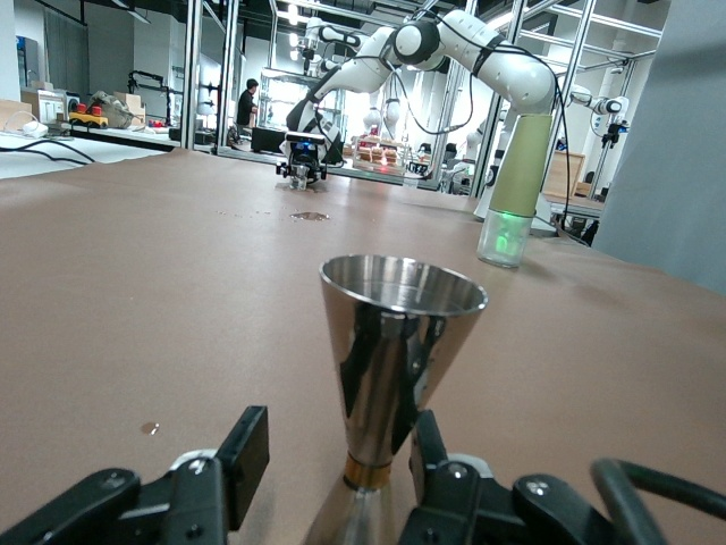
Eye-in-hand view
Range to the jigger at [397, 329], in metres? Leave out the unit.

0.113

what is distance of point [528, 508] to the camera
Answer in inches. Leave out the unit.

3.9

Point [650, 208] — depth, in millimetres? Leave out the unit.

1693

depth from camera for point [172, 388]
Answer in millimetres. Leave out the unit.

251

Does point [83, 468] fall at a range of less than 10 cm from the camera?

nope

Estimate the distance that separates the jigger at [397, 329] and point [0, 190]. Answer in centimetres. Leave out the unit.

74.4

